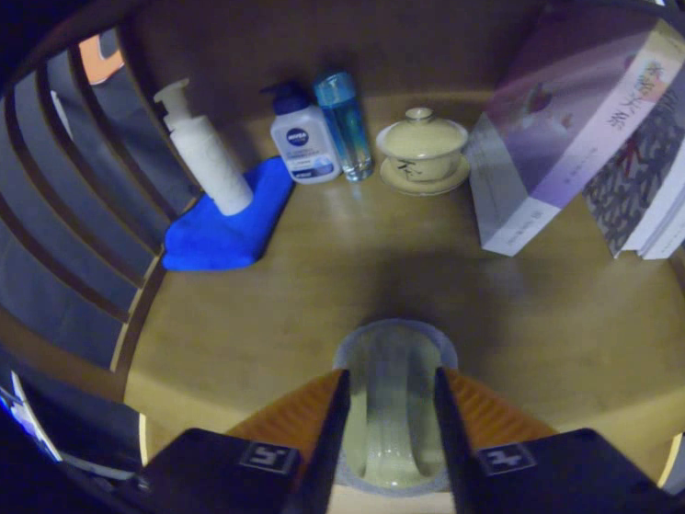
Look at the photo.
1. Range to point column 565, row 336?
Maybe 5.7 inches.
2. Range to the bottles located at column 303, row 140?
Maybe 10.6 inches.
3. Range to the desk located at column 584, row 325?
Maybe 5.6 inches.
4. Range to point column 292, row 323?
Maybe 8.5 inches.
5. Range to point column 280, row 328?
Maybe 8.5 inches.
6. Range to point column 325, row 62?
Maybe 8.7 inches.
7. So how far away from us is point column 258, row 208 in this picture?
I'd say 11.5 inches.
